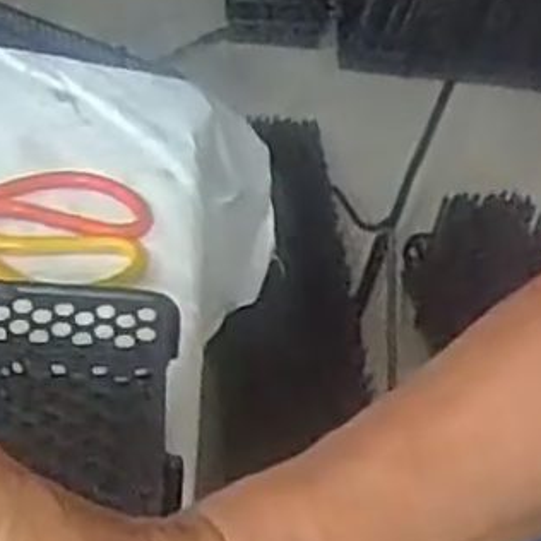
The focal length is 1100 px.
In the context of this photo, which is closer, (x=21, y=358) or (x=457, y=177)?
(x=21, y=358)

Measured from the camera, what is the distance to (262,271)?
91.5cm

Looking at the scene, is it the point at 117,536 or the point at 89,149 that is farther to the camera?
the point at 89,149

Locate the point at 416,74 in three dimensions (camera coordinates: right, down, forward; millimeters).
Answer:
(235, -317, 1829)

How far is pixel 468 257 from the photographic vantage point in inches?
54.13

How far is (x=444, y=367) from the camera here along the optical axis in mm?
327

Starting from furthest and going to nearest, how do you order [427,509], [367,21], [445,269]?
[367,21] > [445,269] > [427,509]

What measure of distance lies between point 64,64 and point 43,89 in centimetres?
3.2

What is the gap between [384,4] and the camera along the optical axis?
67.54 inches

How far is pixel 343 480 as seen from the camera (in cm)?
27.8

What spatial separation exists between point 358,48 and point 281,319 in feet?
2.373

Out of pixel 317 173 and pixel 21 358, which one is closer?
pixel 21 358

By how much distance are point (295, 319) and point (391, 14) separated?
71.3cm

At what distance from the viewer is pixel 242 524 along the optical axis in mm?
271

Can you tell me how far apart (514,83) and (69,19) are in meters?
1.026

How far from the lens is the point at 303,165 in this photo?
1256 millimetres

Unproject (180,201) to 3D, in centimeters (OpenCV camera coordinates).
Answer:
(-5.3, -4.1, 65.1)

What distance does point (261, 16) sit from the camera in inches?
72.65

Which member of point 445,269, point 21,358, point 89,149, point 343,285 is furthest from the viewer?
point 445,269

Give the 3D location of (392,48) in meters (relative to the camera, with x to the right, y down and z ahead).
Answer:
(0.191, -0.350, 1.783)

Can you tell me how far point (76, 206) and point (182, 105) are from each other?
0.427 feet

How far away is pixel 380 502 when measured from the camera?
27.6cm

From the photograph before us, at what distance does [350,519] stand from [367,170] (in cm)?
152.0
